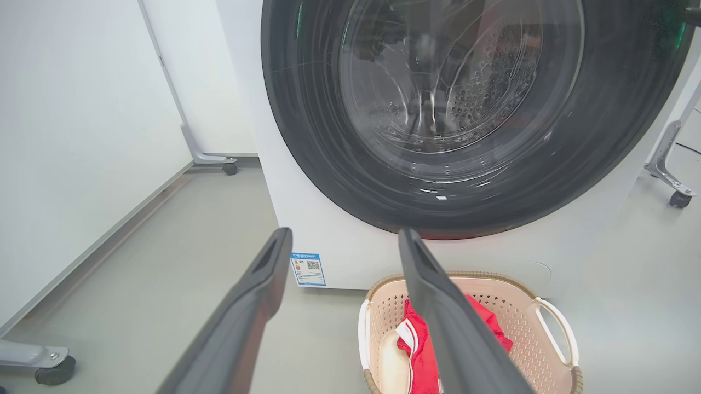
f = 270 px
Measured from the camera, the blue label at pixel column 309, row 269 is 58.2 cm away.
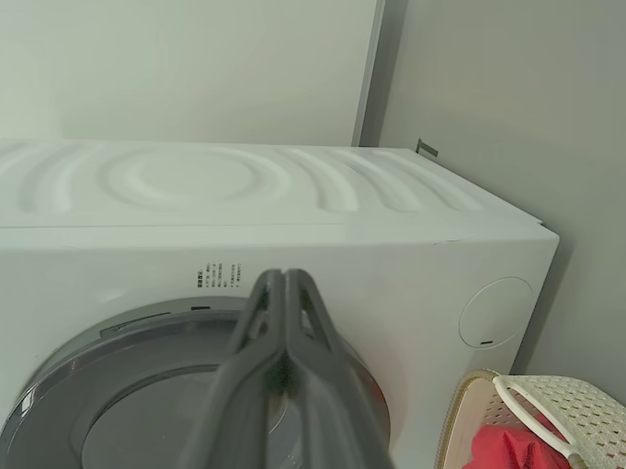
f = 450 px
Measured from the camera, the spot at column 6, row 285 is 29.6 cm away.
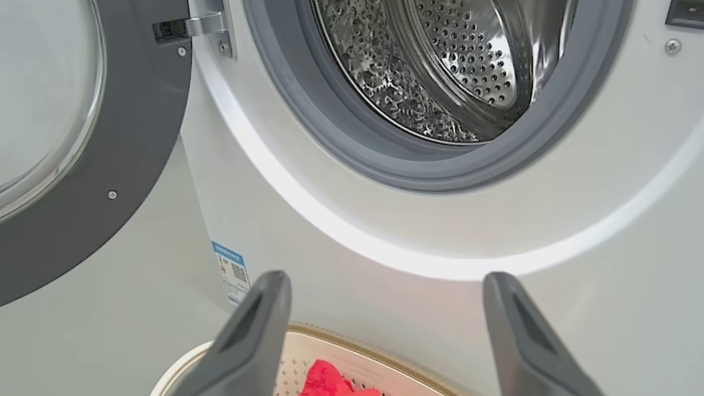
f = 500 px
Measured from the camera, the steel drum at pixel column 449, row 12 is 73.5 cm away.
